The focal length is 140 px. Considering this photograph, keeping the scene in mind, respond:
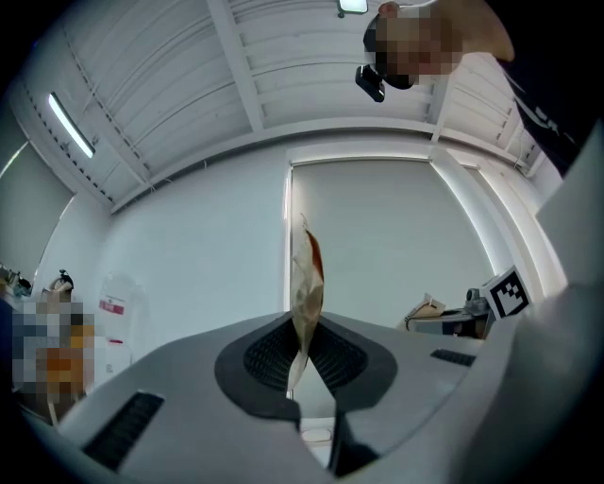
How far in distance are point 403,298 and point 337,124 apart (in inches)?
62.08

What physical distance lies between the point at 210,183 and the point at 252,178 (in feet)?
1.611

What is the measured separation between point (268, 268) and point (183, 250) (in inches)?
27.46

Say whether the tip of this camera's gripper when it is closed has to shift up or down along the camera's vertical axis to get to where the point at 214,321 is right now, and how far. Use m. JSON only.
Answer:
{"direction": "down", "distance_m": 0.327}

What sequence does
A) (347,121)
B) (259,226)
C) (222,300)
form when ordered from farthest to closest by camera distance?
(347,121) → (259,226) → (222,300)

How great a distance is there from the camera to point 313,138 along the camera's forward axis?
1330 mm

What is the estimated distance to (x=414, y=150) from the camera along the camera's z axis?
1.189 m

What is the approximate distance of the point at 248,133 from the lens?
120.4 cm

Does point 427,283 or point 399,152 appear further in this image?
point 399,152

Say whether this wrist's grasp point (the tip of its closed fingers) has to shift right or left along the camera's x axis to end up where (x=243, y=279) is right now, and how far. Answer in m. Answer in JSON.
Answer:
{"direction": "left", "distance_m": 0.293}

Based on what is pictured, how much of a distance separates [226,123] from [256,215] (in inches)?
52.11

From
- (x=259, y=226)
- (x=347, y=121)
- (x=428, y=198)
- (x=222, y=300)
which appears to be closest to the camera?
(x=222, y=300)

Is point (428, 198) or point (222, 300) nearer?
point (222, 300)

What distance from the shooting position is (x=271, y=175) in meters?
1.078

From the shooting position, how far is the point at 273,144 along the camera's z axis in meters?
1.404

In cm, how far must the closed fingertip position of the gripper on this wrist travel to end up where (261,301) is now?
55.0

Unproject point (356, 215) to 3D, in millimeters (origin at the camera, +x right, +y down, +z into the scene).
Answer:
(390, -197, 989)

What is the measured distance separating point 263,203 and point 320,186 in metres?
0.546

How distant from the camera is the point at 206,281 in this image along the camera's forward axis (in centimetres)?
68.3

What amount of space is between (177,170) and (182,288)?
1671mm

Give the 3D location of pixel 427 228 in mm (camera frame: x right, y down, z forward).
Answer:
(919, -102, 854)

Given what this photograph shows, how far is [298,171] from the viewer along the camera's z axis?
134.6cm

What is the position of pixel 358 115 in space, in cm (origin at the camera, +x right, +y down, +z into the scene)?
(58.0, -132.1, 114.3)

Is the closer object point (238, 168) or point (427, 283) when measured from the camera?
point (427, 283)

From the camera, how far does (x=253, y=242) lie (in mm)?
756

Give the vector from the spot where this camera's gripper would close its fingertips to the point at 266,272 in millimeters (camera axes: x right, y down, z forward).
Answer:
(-177, 91, 540)

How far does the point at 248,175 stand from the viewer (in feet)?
3.749
